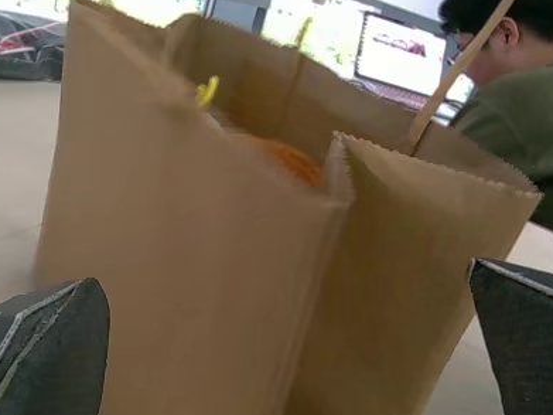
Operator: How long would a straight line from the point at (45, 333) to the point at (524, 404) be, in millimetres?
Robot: 69
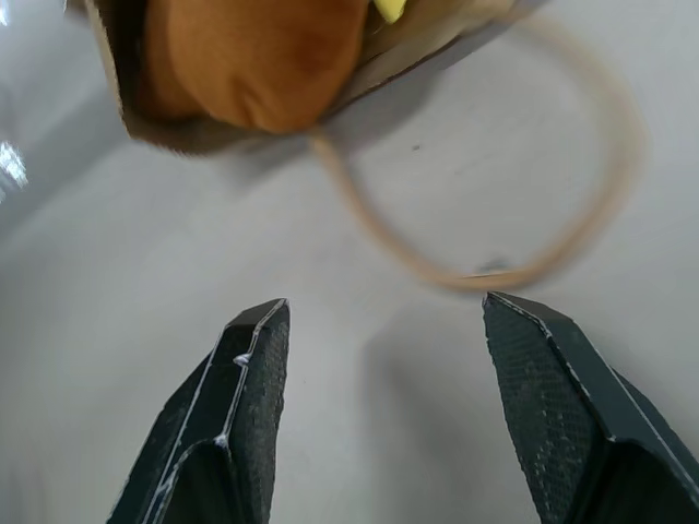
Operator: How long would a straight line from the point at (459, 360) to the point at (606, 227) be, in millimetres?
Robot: 48
